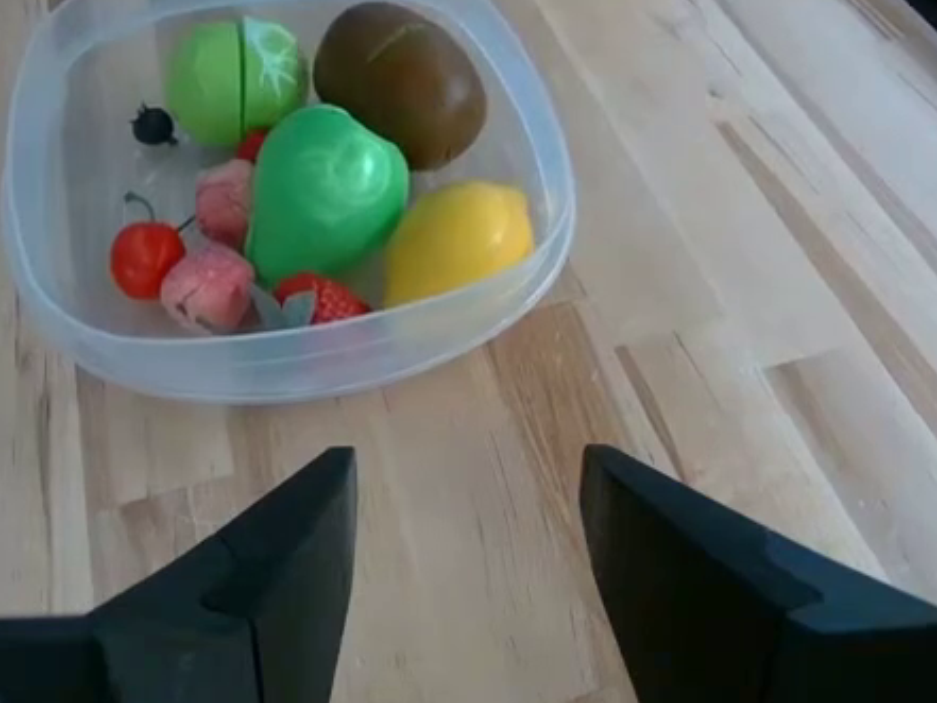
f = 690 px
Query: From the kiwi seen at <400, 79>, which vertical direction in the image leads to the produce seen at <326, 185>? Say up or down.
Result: Down.
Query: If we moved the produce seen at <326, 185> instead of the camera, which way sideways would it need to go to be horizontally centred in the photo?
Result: Right.
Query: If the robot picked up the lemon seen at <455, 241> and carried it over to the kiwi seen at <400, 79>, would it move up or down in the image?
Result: Up.
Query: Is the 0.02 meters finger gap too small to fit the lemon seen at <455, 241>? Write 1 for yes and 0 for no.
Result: 1
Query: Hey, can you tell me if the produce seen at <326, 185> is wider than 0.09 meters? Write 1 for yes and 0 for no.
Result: 0
